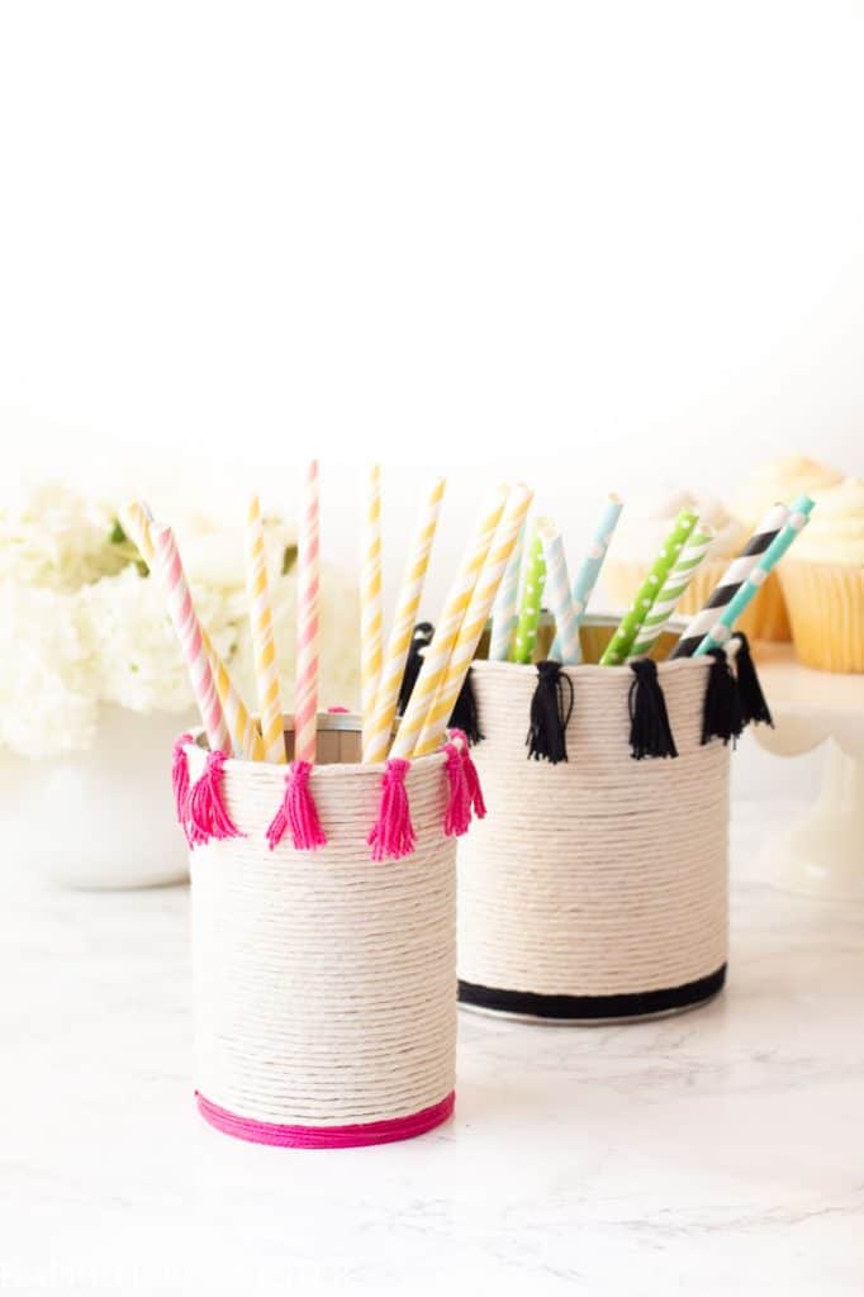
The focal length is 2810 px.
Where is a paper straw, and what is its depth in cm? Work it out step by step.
Position in the image: (308, 623)
Edges: (305, 760), (313, 460)
Apparent size = √((313 − 305)² + (760 − 460)²) = 300 px
True size ≈ 8.8 cm
Distance = focal length × true size / apparent size = 2810 × 8.8 / 300 = 82.4 cm
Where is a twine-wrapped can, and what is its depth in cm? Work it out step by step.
Position in the image: (323, 956)
Edges: (319, 718), (331, 1146)
Apparent size = √((331 − 319)² + (1146 − 718)²) = 428 px
True size ≈ 12.3 cm
Distance = focal length × true size / apparent size = 2810 × 12.3 / 428 = 80.8 cm
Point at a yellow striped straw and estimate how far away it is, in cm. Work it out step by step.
Position in the image: (373, 599)
Edges: (365, 750), (375, 465)
Apparent size = √((375 − 365)² + (750 − 465)²) = 285 px
True size ≈ 8.5 cm
Distance = focal length × true size / apparent size = 2810 × 8.5 / 285 = 83.8 cm
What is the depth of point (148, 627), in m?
1.030
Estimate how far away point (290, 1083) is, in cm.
81.0
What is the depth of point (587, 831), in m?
0.906
